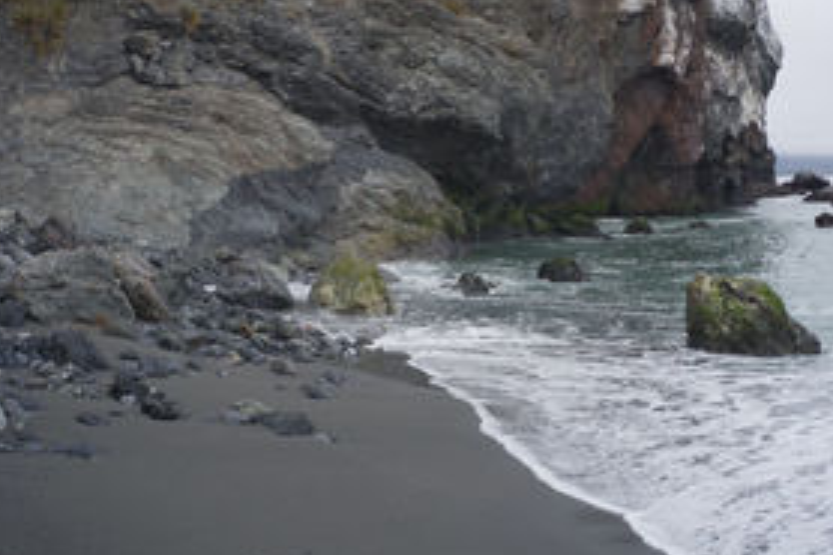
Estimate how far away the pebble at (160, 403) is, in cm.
585.2
